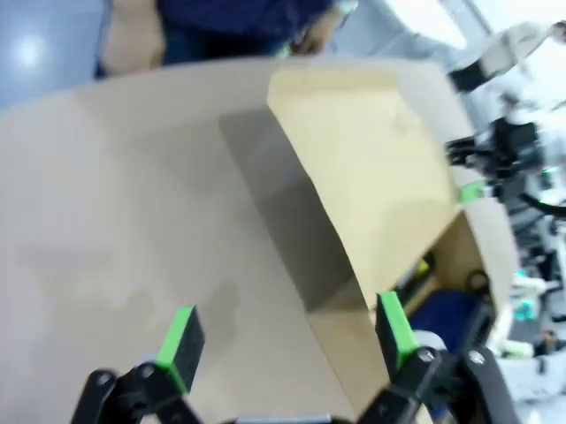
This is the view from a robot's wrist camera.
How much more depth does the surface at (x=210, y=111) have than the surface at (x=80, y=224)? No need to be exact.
About 9 cm.
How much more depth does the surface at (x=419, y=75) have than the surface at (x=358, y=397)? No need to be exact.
About 33 cm.
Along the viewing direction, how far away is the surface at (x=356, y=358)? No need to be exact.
About 27 cm.
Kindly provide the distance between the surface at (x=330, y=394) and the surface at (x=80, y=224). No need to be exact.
About 28 cm.
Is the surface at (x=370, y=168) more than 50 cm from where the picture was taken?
No.
